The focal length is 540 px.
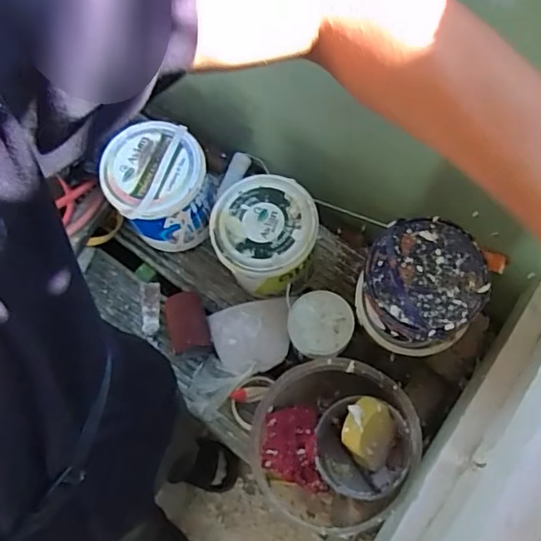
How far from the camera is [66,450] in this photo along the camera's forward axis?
1.472 ft

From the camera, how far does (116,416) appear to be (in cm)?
52.7

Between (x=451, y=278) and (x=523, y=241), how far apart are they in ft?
0.585

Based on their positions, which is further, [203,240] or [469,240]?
[203,240]

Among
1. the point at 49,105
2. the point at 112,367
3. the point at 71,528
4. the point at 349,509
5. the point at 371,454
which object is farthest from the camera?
the point at 349,509

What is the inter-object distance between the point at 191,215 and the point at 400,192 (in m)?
0.371

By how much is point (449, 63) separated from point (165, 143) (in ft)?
2.432

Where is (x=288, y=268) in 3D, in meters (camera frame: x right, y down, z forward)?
(0.029, -0.004, 0.862)

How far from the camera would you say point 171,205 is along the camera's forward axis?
35.69 inches

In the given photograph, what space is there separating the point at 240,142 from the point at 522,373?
648 millimetres

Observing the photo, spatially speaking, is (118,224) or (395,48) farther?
(118,224)

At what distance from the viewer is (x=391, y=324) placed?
0.674 meters

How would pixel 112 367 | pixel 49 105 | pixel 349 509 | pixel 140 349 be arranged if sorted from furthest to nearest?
pixel 349 509, pixel 140 349, pixel 112 367, pixel 49 105

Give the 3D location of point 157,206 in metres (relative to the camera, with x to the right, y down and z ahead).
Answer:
(-0.184, -0.105, 0.901)

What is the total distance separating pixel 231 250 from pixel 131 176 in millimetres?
215

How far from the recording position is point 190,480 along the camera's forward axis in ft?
4.582

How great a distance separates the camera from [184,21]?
0.258 m

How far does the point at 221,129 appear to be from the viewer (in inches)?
41.19

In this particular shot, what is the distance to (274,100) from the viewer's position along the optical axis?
33.75 inches

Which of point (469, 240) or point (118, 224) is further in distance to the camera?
point (118, 224)

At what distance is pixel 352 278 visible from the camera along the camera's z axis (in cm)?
103.3

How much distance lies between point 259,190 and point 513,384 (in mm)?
481

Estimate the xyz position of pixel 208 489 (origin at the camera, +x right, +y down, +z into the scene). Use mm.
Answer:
(-155, 551, 1385)
